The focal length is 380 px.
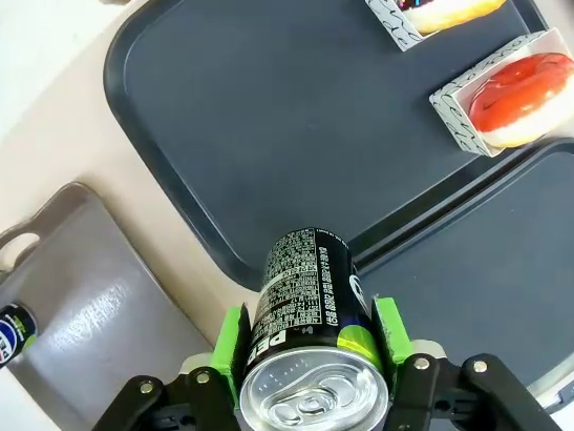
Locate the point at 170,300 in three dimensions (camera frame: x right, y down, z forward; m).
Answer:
(-0.106, 0.076, 0.327)

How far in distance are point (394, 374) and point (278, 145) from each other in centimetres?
21.4

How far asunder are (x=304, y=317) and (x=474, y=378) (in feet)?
0.183

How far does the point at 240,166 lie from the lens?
0.295 meters

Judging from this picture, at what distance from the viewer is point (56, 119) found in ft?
0.969

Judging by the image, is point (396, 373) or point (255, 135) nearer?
point (396, 373)

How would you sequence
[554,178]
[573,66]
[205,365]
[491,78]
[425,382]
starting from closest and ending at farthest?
[425,382] → [205,365] → [573,66] → [491,78] → [554,178]

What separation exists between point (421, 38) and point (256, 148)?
14.6 centimetres

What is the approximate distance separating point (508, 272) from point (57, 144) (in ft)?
1.417

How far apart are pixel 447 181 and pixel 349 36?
0.456ft

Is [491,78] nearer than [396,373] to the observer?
No

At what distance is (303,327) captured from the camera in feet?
0.371

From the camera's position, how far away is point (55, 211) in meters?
0.301

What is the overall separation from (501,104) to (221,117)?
0.201 m

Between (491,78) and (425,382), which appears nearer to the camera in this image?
(425,382)

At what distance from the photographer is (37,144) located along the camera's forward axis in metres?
0.302

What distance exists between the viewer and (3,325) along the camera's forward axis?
0.303m

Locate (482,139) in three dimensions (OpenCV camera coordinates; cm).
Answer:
(12.7, -5.1, 22.3)

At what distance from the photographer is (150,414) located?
0.295ft

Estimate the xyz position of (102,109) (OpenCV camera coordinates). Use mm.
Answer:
(-159, -90, 291)

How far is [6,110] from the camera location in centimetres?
100.2

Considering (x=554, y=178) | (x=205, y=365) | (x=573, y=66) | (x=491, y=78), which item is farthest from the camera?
(x=554, y=178)

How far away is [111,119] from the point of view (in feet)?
0.962
